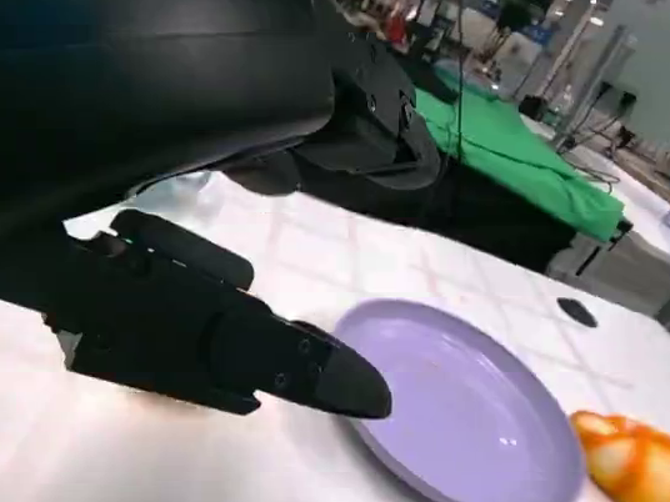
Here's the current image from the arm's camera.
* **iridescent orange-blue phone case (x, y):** Not in this picture.
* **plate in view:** Yes.
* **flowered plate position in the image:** No flowered plate in view.
